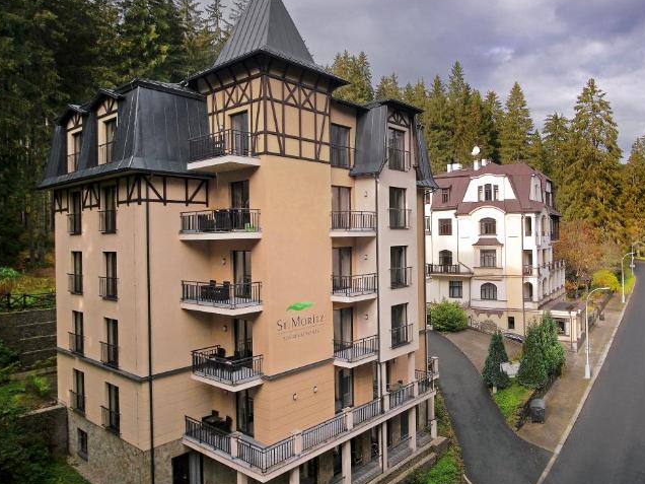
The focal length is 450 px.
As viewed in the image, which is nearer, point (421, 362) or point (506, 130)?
point (421, 362)

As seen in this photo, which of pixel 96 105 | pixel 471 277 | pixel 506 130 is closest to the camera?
pixel 96 105

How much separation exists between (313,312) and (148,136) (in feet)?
27.9

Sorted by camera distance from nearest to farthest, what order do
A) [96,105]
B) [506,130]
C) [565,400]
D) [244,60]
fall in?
[244,60] → [96,105] → [565,400] → [506,130]

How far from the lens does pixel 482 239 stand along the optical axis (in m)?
36.5

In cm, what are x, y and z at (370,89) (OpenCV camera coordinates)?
(727, -2200, 6358)

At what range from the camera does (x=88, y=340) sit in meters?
20.0

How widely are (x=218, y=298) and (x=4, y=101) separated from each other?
24751mm

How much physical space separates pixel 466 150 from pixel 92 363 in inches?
1952

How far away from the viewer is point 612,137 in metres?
48.1

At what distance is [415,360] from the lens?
2139 cm

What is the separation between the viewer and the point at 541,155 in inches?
2248

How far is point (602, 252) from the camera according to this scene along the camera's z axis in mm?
44506

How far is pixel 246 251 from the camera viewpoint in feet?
56.1

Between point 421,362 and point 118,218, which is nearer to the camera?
point 118,218

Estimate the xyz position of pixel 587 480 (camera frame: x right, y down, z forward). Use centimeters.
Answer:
(1127, 1011, 1766)

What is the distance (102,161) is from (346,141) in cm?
945

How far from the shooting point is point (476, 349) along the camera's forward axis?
31.7 meters

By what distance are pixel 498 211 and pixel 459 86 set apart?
38.7 m

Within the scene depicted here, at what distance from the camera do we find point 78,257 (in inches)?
845

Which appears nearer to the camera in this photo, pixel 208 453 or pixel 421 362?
pixel 208 453

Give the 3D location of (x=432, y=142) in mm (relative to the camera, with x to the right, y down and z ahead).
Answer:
(15457, -13856, 59926)

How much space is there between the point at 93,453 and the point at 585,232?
45393mm
